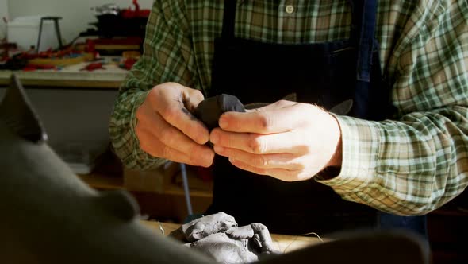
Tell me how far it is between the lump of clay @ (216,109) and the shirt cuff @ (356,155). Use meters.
About 0.205 m.
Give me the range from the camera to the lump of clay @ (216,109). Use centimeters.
About 83.5 cm.
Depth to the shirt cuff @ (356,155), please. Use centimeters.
About 92.2 cm.
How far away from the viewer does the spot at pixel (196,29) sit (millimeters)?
About 1148 mm.
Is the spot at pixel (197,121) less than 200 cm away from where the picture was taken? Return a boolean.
True
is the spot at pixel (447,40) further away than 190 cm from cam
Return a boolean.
False
